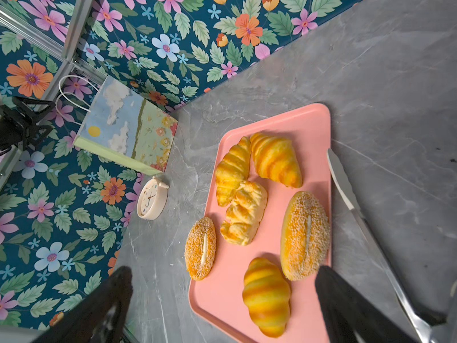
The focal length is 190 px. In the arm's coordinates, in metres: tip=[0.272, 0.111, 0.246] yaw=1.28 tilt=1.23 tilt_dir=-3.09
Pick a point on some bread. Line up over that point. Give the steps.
Bread: at (306, 226)
Going straight down, the gripper lands at: (351, 296)
Gap right in the picture ≈ -0.011 m
Gap up in the picture ≈ 0.068 m
Picture right, in the arm's axes = (cos(yaw), sin(yaw)) = (cos(1.28), sin(1.28)) = (0.287, 0.958)
Picture up, in the arm's axes = (-sin(yaw), cos(yaw)) = (-0.958, 0.287)
Move = gap right · picture right + gap up · picture up = -0.011 · (0.287, 0.958) + 0.068 · (-0.958, 0.287) = (-0.068, 0.009) m
Goal = tip + move = (0.272, 0.111) + (-0.068, 0.009) = (0.204, 0.120) m
Distance to move = √((-0.068)² + 0.009²) = 0.069 m
Lined up already (within 0.02 m)? 0.069 ≥ 0.02, so no
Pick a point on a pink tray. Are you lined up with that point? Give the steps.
Pink tray: at (216, 303)
Going straight down, the gripper lands at: (351, 296)
Gap right in the picture ≈ -0.225 m
Gap up in the picture ≈ 0.001 m
Picture right, in the arm's axes = (cos(yaw), sin(yaw)) = (cos(1.28), sin(1.28)) = (0.287, 0.958)
Picture up, in the arm's axes = (-sin(yaw), cos(yaw)) = (-0.958, 0.287)
Move = gap right · picture right + gap up · picture up = -0.225 · (0.287, 0.958) + 0.001 · (-0.958, 0.287) = (-0.066, -0.215) m
Goal = tip + move = (0.272, 0.111) + (-0.066, -0.215) = (0.206, -0.104) m
Distance to move = √((-0.066)² + (-0.215)²) = 0.225 m
Lined up (within 0.02 m)? 0.225 ≥ 0.02, so no
